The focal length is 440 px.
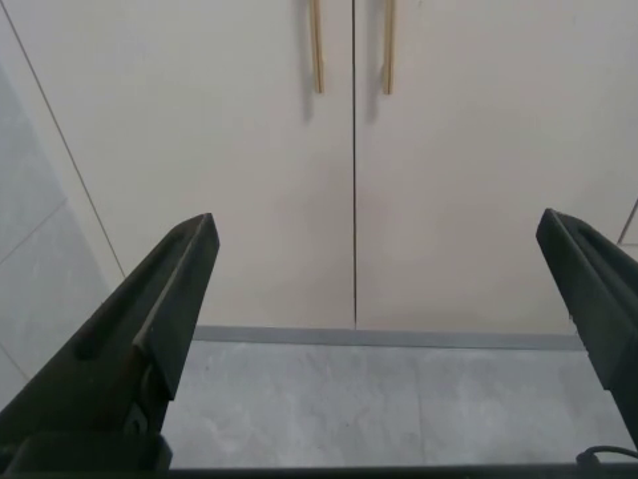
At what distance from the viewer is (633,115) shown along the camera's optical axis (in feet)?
1.673

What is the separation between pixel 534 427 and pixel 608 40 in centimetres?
62.1

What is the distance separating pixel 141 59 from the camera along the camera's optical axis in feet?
1.754

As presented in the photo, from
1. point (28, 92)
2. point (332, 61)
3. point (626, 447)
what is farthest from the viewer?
point (626, 447)

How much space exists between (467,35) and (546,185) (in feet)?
0.782

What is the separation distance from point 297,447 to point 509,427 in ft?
1.228

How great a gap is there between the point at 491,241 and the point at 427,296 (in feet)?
0.480

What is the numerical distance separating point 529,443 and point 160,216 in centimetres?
71.4

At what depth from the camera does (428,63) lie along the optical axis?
1.642 ft

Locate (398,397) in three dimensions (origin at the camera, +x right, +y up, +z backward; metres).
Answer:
(0.148, -0.294, -0.795)

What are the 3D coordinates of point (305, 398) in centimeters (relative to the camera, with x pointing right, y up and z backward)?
(-2.5, -29.5, -80.4)

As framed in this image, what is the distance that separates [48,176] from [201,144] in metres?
0.226

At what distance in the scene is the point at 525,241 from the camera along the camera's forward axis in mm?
641

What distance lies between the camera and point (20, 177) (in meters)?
0.590

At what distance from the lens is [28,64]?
1.820ft

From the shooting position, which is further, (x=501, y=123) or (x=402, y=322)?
(x=402, y=322)

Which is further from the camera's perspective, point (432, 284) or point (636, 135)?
point (432, 284)

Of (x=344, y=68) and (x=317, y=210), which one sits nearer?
(x=344, y=68)

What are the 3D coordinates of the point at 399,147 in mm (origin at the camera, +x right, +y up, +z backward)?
(106, 121, -568)

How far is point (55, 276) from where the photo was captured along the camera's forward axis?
0.648 metres

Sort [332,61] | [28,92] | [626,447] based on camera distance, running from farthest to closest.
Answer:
1. [626,447]
2. [28,92]
3. [332,61]

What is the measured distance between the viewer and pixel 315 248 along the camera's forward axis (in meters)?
0.686

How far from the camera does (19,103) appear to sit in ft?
1.917
